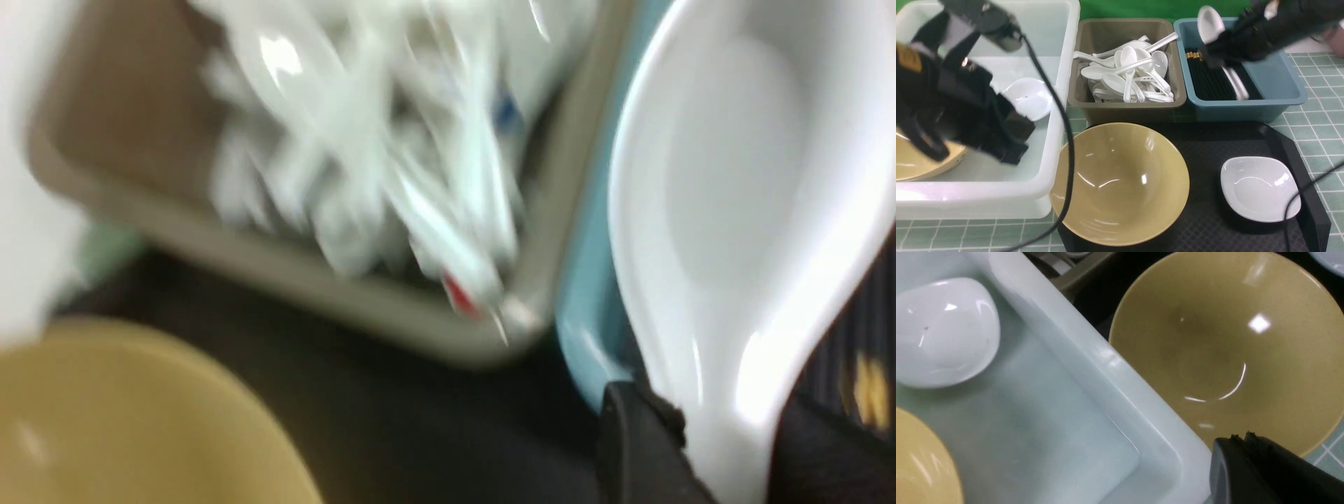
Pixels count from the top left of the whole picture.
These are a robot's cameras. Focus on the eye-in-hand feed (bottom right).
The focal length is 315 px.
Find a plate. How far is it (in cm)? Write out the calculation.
Location: (941, 332)
Opposite edges: (948, 279), (948, 386)
Span in the image = 386 − 279 = 107 px
Physical span ≈ 12.6 cm
Distance = focal length × physical span / span in the image = 315 × 12.6 / 107 = 37.1 cm
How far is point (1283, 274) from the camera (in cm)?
33.3
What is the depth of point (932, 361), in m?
0.366
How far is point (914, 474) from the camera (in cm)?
31.1
